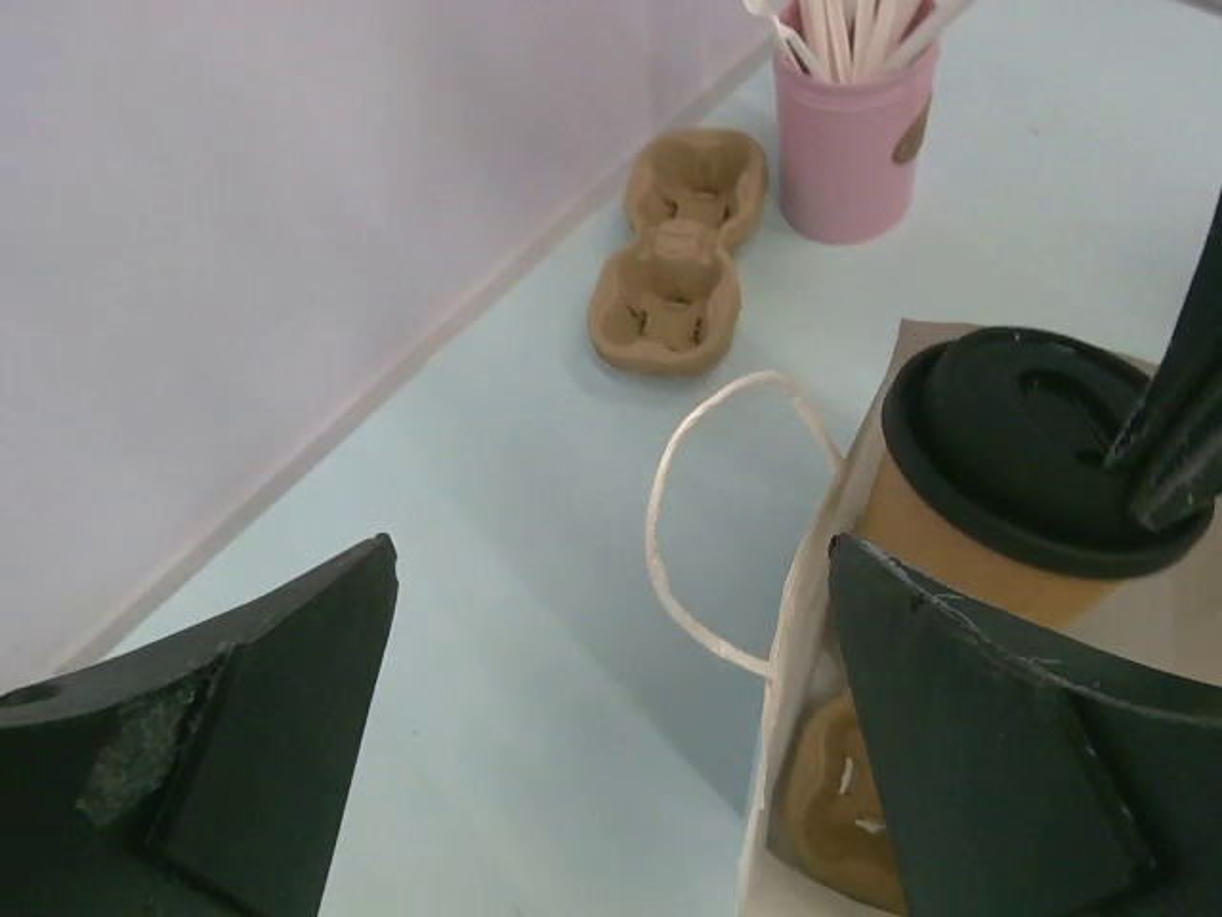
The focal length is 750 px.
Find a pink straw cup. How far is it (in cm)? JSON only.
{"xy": [850, 138], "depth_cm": 50.3}
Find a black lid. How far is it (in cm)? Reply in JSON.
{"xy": [1003, 419], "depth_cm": 19.8}
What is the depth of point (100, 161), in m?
0.411
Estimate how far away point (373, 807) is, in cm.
51.5
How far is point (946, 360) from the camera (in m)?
0.215
